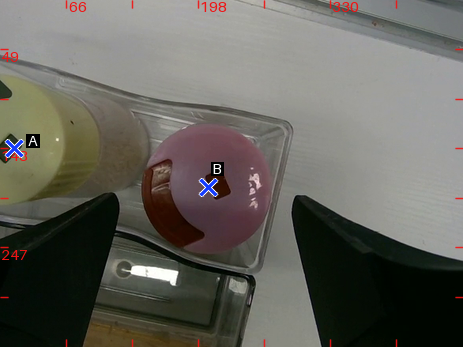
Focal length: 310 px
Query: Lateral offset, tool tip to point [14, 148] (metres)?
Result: 0.07 m to the left
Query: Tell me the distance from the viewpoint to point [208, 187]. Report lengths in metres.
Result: 0.11 m
